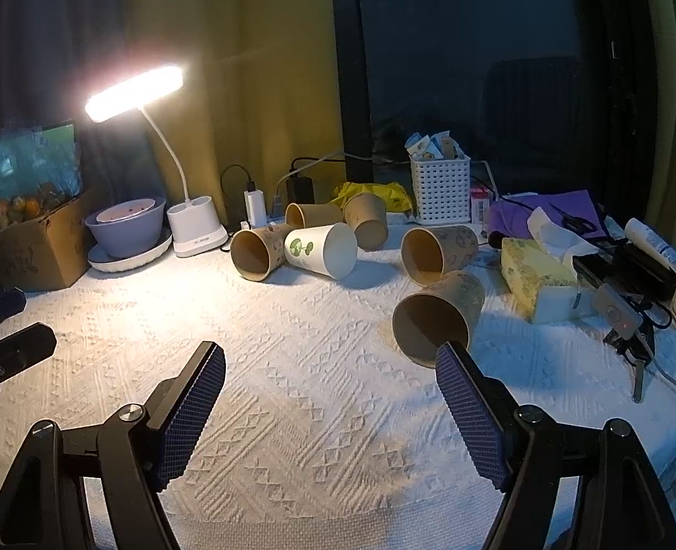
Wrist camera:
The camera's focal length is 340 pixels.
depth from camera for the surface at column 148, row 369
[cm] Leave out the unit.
30.2
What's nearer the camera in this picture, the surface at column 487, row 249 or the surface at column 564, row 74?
surface at column 487, row 249
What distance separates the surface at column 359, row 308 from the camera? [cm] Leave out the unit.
37.8
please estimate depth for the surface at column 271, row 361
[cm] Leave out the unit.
31.3
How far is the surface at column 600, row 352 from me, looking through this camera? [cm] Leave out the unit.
24.8
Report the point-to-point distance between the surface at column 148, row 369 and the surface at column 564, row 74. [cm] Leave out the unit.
117.2
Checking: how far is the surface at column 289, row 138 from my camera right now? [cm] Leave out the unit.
56.3
